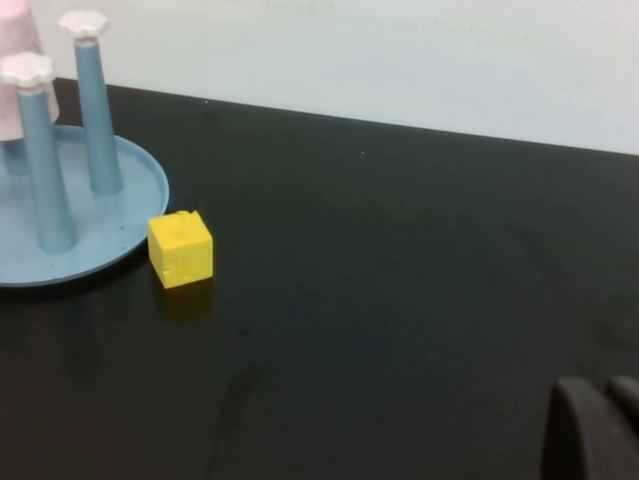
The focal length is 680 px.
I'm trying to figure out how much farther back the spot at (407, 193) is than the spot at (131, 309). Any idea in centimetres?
9.9 cm
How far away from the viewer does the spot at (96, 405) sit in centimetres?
28.7 cm
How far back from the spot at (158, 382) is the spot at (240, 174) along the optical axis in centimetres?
12.8 cm
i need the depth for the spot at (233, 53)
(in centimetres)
47.5 cm
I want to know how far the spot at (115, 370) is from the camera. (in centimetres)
30.2 cm
